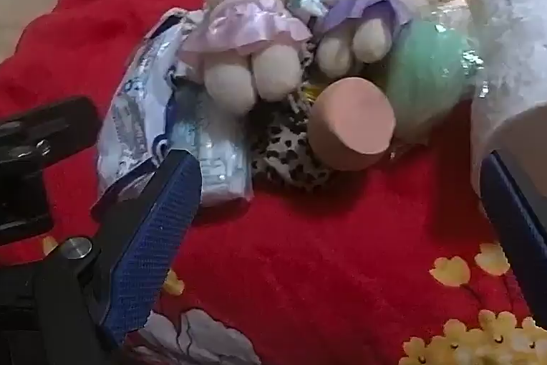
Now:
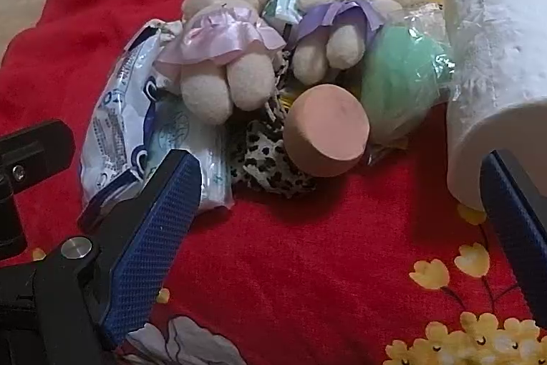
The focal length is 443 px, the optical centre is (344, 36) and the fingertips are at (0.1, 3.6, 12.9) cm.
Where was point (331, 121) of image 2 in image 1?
[356, 114]
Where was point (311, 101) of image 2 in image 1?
[336, 94]
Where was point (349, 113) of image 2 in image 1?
[375, 107]
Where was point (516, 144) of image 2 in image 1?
[537, 143]
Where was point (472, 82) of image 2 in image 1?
[501, 78]
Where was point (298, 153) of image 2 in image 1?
[321, 146]
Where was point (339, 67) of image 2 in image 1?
[365, 61]
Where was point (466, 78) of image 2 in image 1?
[494, 75]
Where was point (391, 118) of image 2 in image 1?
[417, 113]
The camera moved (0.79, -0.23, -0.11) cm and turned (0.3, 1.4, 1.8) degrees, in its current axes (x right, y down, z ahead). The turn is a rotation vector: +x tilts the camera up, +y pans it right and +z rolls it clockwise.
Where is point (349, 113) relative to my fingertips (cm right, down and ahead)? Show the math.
Same point in image 1: (375, 107)
Lens distortion: small
With the camera's turn undone = (375, 107) rotated by (-0.3, -1.4, -1.8) degrees = (366, 108)
Disparity in x = 366 − 349 = 17 px
Pixels from centre = 366 − 344 = 22 px
Depth = (focal length × move right − pixels from centre × move ahead) ÷ disparity = (443 × 0.79 − 22 × (-0.11)) ÷ 17 = (349.97 − (-2.42)) ÷ 17 = 352.39 ÷ 17 = 20.7 cm
Right of the camera = (x − centre x) × depth ÷ focal length = (349 − 344) × 20.7 ÷ 443 = 0.2 cm
Down from the camera = (y − centre y) × depth ÷ focal length = (113 − 36) × 20.7 ÷ 443 = 3.6 cm
Offset = (right, down, depth) − fingertips = (0.2, 3.6, 20.7) − (0.1, 3.6, 12.9) = (0.1, 0.0, 7.8) cm
Is that point where the fingertips would close? no
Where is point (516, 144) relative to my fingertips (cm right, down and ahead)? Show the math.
Same point in image 1: (537, 143)
Lens distortion: too large to triangulate
Depth by eye ≈ 15.9 cm
Right of the camera ≈ 6.7 cm
Down from the camera ≈ 4.2 cm
Offset = (right, down, depth) − fingertips = (6.7, 4.2, 15.9) − (0.1, 3.6, 12.9) = (6.6, 0.6, 3.0) cm
Is that point where the fingertips would close? no
